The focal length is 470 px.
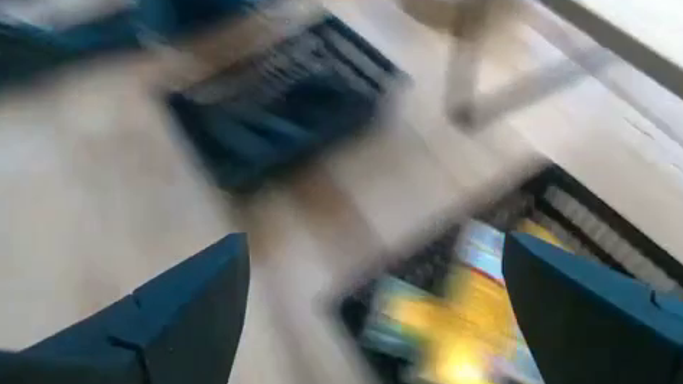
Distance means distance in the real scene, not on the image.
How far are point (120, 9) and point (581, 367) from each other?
500 mm

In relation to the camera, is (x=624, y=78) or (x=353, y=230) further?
(x=624, y=78)

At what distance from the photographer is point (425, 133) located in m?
0.353

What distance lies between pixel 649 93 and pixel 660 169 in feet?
0.245

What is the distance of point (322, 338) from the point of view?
27.5 cm

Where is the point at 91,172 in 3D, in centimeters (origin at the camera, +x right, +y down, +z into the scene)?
(-19.6, -1.5, 36.5)

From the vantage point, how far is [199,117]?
33.9 cm

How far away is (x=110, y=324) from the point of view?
0.065m

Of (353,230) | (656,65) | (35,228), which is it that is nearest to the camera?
(656,65)

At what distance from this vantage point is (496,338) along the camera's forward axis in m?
0.216

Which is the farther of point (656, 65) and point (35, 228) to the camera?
point (35, 228)

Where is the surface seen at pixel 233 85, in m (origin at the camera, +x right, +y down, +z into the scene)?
(-0.088, -0.086, 0.375)

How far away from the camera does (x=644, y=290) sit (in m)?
0.076

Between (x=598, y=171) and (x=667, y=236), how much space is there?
0.058 m

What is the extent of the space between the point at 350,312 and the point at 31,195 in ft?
0.914

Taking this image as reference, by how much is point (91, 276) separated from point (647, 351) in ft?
1.066

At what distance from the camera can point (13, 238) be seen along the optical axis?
0.336 m

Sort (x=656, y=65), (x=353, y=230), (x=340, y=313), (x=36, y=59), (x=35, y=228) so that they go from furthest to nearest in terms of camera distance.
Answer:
(x=36, y=59), (x=35, y=228), (x=353, y=230), (x=340, y=313), (x=656, y=65)

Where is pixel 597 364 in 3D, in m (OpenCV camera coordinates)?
(0.041, 0.028, 0.076)

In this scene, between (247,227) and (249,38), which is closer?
(247,227)

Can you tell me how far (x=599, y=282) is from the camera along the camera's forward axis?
0.261 feet

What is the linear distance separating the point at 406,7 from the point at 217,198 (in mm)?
258

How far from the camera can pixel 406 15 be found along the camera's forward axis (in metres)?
0.438
